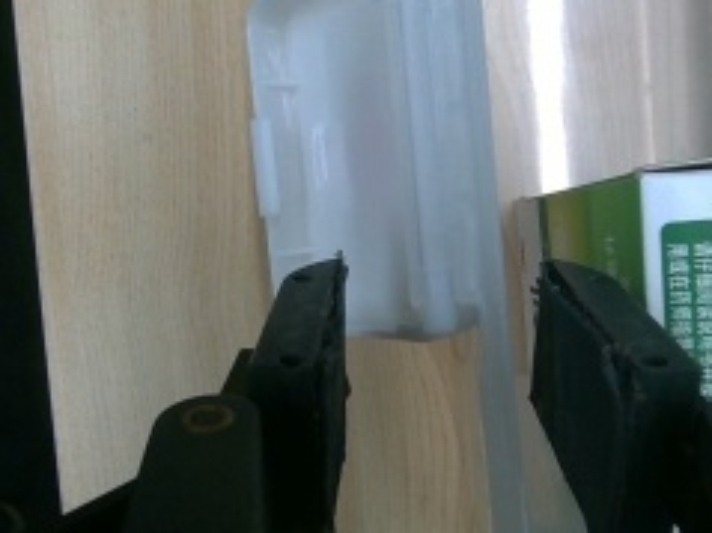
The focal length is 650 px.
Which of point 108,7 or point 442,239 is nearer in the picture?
point 442,239

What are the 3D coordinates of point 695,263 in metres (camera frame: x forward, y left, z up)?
(0.091, -0.049, 0.000)

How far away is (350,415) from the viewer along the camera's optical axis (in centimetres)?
19.2

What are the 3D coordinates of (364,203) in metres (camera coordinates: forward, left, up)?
(0.117, -0.002, 0.011)

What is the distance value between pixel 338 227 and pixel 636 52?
112 mm

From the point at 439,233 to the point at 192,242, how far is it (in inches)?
4.57

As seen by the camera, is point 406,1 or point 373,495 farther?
point 373,495

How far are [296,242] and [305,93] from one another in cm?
3.1

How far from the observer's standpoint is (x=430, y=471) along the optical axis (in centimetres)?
19.2

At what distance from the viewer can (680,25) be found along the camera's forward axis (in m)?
0.179

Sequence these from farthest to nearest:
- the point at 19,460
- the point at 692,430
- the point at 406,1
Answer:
the point at 19,460, the point at 406,1, the point at 692,430

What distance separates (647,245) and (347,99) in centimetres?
6.1

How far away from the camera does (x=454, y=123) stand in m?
0.089

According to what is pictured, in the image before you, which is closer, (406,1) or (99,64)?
(406,1)

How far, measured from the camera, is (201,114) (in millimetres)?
189

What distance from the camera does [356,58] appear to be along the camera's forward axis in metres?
0.119

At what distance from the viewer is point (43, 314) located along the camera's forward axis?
0.642 feet

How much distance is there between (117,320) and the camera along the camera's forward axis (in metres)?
0.195

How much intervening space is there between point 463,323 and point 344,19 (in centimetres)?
6.3

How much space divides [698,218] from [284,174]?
7.9 centimetres

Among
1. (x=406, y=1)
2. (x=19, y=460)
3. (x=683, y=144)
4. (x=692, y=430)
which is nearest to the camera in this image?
(x=692, y=430)

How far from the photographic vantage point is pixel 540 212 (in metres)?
0.153

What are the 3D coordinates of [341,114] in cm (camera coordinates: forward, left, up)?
(12.6, 0.3, 2.9)
